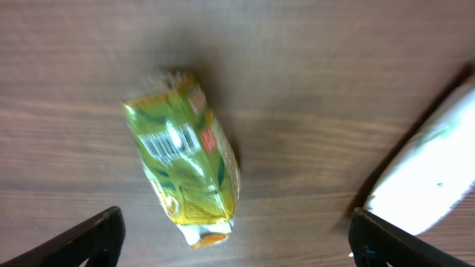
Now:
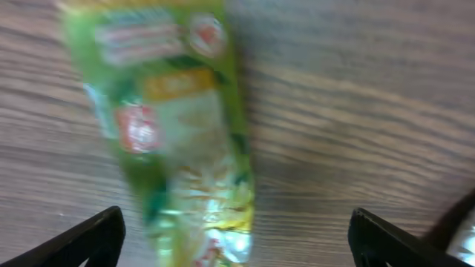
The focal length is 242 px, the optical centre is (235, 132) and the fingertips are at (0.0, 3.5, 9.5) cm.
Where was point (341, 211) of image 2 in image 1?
[291, 194]
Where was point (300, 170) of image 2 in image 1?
[261, 172]
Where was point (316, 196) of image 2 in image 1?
[273, 186]
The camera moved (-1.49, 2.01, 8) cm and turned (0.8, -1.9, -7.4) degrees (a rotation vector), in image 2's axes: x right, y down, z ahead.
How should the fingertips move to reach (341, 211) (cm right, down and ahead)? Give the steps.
In image 1: (291, 194)
Lens distortion: small
With the camera's turn undone = (291, 194) rotated by (-0.8, 1.9, 7.4) degrees = (291, 205)
Shift in x = 291 − 341 = -50 px
Pixels from centre = 291 − 235 = 56 px
Depth = (focal length × move right − pixels from centre × move ahead) / shift = (242 × (-1.49) − 56 × 8) / (-50) = (-360.58 − 448) / (-50) = -808.58 / (-50) = 16.2 cm
Right of the camera = (x − centre x) × depth / focal length = (341 − 235) × 16.2 / 242 = 7.1 cm
Down from the camera = (y − centre y) × depth / focal length = (211 − 132) × 16.2 / 242 = 5.3 cm
Offset = (right, down, depth) − fingertips = (7.1, 5.3, 16.2) − (0.0, 3.5, 9.5) = (7.1, 1.8, 6.7) cm
Between the fingers? no
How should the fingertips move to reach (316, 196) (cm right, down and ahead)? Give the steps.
In image 1: (273, 186)
Lens distortion: small
With the camera's turn undone = (273, 186) rotated by (-0.8, 1.9, 7.4) degrees = (274, 195)
Shift in x = 274 − 316 = -42 px
Pixels from centre = 274 − 235 = 39 px
Depth = (focal length × move right − pixels from centre × move ahead) / shift = (242 × (-1.49) − 39 × 8) / (-42) = (-360.58 − 312) / (-42) = -672.58 / (-42) = 16.0 cm
Right of the camera = (x − centre x) × depth / focal length = (316 − 235) × 16.0 / 242 = 5.4 cm
Down from the camera = (y − centre y) × depth / focal length = (196 − 132) × 16.0 / 242 = 4.2 cm
Offset = (right, down, depth) − fingertips = (5.4, 4.2, 16.0) − (0.0, 3.5, 9.5) = (5.4, 0.7, 6.5) cm
Between the fingers? no
